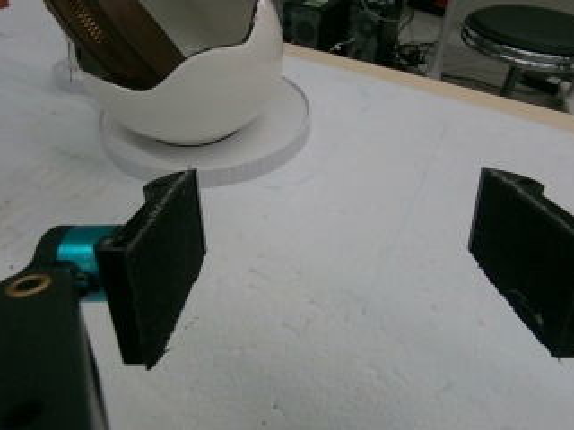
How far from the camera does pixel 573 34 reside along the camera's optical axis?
0.812 meters

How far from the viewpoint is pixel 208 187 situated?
0.888 ft

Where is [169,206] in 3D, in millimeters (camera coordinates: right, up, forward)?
(-27, 2, 91)

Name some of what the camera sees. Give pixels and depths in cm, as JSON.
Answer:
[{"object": "bowl", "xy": [196, 85], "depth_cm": 22.2}]

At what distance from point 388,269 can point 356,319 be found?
3.9 centimetres

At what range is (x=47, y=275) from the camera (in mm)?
73

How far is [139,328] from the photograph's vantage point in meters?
0.076

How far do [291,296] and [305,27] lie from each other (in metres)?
1.559

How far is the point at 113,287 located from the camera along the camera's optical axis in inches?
2.90

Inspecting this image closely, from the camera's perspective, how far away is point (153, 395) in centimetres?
17.2

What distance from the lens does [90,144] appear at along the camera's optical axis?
1.000 feet

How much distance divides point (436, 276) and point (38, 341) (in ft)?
0.656

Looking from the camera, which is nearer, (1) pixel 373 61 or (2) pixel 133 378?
(2) pixel 133 378

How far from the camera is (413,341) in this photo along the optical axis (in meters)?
0.189

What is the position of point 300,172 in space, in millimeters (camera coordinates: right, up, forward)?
(10, 31, 284)

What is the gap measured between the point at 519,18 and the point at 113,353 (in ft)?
3.517

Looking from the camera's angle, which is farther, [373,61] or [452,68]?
[452,68]
